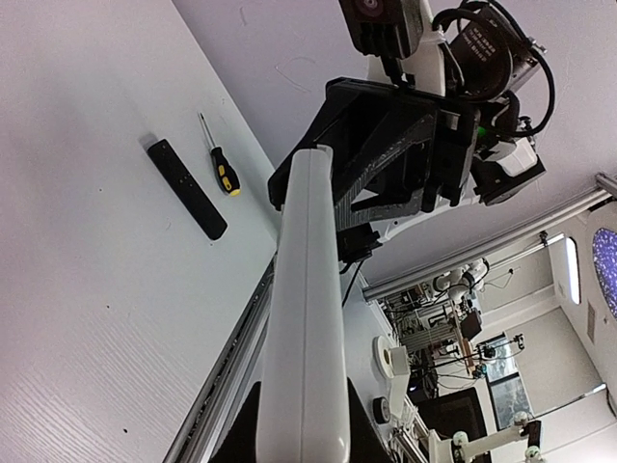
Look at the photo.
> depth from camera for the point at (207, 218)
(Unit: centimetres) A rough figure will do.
42 centimetres
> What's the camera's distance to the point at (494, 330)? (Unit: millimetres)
5159 millimetres
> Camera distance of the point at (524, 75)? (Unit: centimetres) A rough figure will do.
19 centimetres
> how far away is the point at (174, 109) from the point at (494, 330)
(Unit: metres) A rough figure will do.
6.40 metres
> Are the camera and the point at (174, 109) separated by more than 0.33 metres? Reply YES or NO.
YES
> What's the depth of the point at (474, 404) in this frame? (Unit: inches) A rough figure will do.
54 inches
